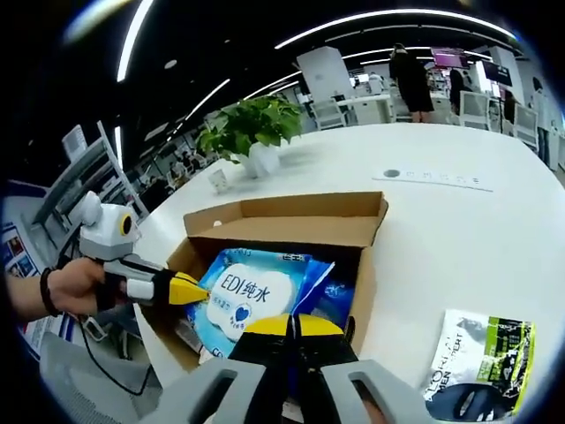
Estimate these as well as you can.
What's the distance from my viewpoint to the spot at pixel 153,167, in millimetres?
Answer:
4569 mm
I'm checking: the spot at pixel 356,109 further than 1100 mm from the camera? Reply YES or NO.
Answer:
YES
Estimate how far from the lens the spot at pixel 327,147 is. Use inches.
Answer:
27.3 in
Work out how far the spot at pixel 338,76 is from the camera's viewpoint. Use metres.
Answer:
3.789 m
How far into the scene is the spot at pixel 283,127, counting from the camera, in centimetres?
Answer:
55.8 cm
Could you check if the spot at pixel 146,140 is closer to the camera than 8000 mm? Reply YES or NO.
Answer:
YES
